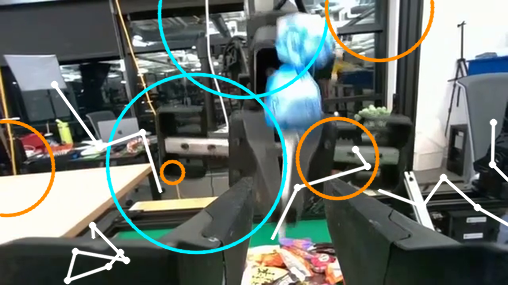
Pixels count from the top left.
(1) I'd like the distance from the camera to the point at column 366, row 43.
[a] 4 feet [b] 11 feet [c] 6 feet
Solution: b
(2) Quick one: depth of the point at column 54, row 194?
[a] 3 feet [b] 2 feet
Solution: a
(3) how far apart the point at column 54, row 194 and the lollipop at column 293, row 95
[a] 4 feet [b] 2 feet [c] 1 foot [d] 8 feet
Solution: a
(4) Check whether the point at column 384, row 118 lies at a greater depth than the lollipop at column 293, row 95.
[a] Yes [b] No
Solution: a
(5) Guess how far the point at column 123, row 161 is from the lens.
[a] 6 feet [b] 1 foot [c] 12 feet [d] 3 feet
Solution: a
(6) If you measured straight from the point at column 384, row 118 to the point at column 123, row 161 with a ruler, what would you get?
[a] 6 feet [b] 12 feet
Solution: a
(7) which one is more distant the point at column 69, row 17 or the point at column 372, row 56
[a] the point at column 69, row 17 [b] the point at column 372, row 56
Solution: b
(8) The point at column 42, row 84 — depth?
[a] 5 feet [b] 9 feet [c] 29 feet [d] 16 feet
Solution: b
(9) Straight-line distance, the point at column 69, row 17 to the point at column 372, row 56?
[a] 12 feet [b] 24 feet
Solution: a
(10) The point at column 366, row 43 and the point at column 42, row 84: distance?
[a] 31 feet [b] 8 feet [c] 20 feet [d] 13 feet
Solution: d
